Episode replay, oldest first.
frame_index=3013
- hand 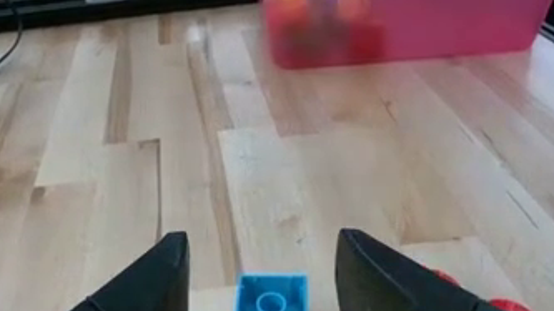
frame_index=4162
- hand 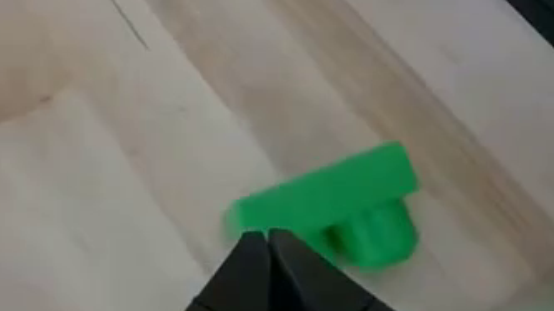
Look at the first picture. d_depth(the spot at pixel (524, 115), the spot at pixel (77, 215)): 90 millimeters
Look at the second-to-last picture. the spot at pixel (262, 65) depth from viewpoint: 499 millimeters
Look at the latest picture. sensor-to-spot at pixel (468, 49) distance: 243 millimeters
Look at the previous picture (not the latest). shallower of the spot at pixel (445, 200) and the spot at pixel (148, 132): The spot at pixel (445, 200)
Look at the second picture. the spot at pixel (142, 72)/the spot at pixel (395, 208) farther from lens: The spot at pixel (142, 72)
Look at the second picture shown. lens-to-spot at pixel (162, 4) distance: 227 millimeters
